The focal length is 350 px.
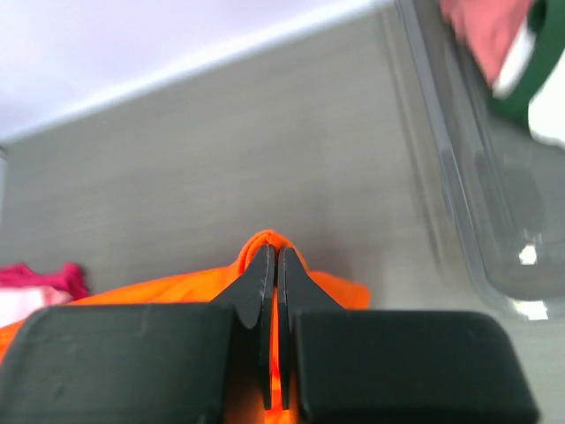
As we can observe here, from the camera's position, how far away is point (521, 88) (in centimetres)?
34.3

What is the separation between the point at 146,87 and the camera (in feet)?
1.997

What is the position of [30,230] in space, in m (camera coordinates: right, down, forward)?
(-0.489, 0.037, 0.660)

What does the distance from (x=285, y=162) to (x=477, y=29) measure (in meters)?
0.265

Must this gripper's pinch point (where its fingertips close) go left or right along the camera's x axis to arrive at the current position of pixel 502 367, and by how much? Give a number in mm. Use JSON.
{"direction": "right", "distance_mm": 23}

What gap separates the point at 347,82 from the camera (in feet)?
1.525

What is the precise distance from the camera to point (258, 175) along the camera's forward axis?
491 mm

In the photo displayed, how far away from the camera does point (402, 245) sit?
402 mm

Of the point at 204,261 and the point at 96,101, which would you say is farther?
the point at 96,101

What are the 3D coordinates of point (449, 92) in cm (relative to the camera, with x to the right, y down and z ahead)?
(19.9, -14.3, 41.2)

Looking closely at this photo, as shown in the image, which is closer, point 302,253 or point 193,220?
point 302,253

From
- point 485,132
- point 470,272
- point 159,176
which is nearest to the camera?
point 470,272

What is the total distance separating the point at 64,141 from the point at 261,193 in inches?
17.80

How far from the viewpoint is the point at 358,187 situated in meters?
0.433

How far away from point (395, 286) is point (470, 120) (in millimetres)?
211

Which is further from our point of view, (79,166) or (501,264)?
(79,166)

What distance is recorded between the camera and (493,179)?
378 millimetres

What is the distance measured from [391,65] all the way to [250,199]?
0.258 meters

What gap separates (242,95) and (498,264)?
0.407 m

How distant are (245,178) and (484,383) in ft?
1.567

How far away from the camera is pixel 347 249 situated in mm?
425

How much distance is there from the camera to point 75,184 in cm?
63.5

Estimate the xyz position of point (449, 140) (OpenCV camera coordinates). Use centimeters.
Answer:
(19.4, -8.4, 40.2)

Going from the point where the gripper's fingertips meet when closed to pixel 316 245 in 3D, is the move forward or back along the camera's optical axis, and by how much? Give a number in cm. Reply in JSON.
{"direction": "forward", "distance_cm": 29.2}

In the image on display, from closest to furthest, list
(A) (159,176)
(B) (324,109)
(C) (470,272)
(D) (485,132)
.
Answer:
(C) (470,272) < (D) (485,132) < (B) (324,109) < (A) (159,176)

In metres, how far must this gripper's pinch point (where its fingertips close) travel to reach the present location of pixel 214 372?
0.115

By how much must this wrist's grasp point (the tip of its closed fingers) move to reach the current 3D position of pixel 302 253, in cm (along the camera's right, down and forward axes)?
(2.7, 3.7, 29.7)
